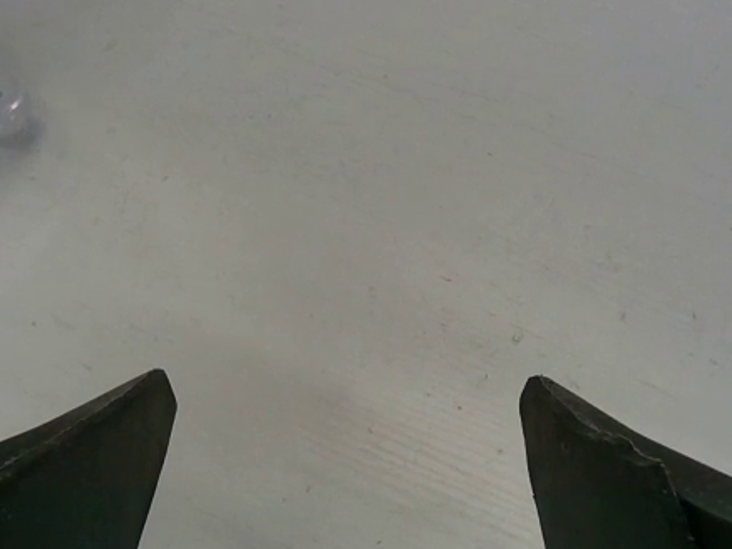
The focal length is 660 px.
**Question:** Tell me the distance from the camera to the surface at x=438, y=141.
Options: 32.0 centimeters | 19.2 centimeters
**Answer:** 32.0 centimeters

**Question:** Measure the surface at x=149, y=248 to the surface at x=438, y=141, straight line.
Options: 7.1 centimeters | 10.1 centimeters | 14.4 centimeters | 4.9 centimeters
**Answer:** 14.4 centimeters

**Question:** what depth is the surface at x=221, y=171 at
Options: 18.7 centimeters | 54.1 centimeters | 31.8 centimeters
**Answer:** 31.8 centimeters

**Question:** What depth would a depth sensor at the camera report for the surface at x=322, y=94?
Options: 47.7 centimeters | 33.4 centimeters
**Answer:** 33.4 centimeters

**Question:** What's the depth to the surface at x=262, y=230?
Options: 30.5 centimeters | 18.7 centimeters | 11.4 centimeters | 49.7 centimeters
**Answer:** 30.5 centimeters

